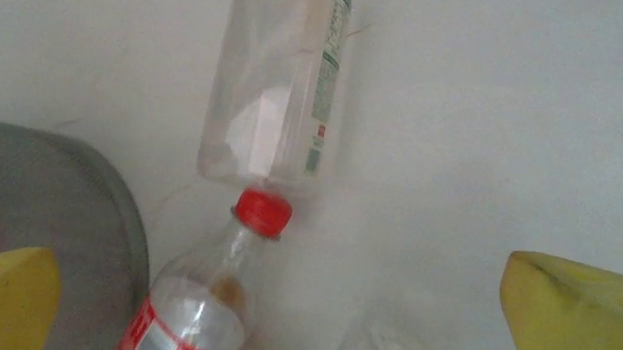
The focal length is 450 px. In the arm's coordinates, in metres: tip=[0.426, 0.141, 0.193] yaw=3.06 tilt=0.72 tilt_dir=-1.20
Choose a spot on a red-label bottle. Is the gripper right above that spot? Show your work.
Red-label bottle: at (191, 328)
Where the gripper would land: (389, 219)
Gap right in the image ≈ -0.097 m
Gap up in the image ≈ -0.055 m
Image right, in the arm's axes = (cos(yaw), sin(yaw)) = (cos(3.06), sin(3.06)) = (-0.997, 0.082)
Image up, in the arm's axes = (-sin(yaw), cos(yaw)) = (-0.082, -0.997)
Move = gap right × image right + gap up × image up = -0.097 × (-0.997, 0.082) + (-0.055) × (-0.082, -0.997) = (0.101, 0.047) m
Target = tip + move = (0.426, 0.141) + (0.101, 0.047) = (0.527, 0.188) m
Distance to move = √(0.101² + 0.047²) = 0.111 m
Lined up (within 0.02 m)? 0.111 ≥ 0.02, so no
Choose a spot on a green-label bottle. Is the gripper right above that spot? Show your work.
Green-label bottle: at (276, 66)
Where the gripper would land: (389, 219)
Gap right in the image ≈ -0.047 m
Gap up in the image ≈ 0.079 m
Image right, in the arm's axes = (cos(yaw), sin(yaw)) = (cos(3.06), sin(3.06)) = (-0.997, 0.082)
Image up, in the arm's axes = (-sin(yaw), cos(yaw)) = (-0.082, -0.997)
Move = gap right × image right + gap up × image up = -0.047 × (-0.997, 0.082) + 0.079 × (-0.082, -0.997) = (0.040, -0.083) m
Target = tip + move = (0.426, 0.141) + (0.040, -0.083) = (0.466, 0.058) m
Distance to move = √(0.040² + (-0.083)²) = 0.092 m
Lined up (within 0.02 m)? 0.092 ≥ 0.02, so no
